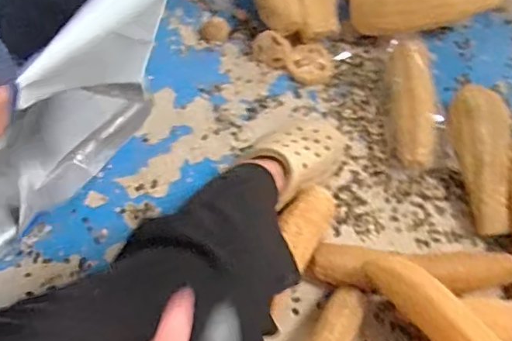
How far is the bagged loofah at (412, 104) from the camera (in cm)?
90.4
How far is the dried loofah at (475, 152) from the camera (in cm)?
84.7
